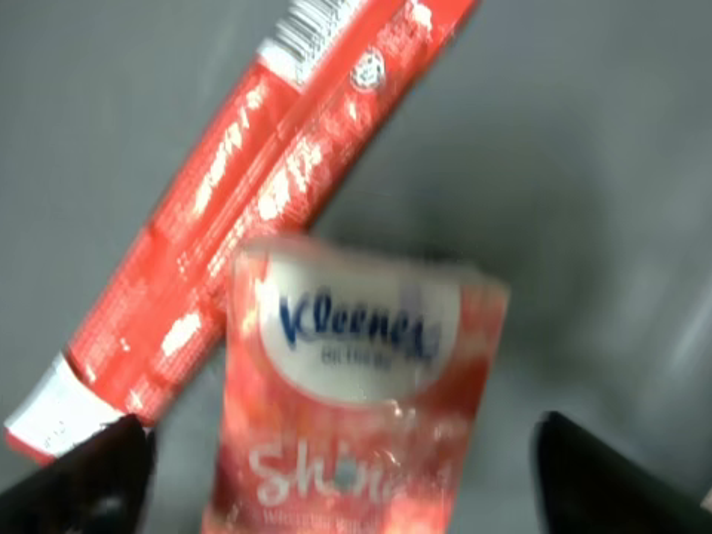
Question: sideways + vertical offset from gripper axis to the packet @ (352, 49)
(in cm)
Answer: right 0.2, up 6.9

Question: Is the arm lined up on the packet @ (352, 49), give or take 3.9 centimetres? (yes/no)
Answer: No.

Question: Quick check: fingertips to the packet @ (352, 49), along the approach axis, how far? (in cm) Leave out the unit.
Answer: 4.5

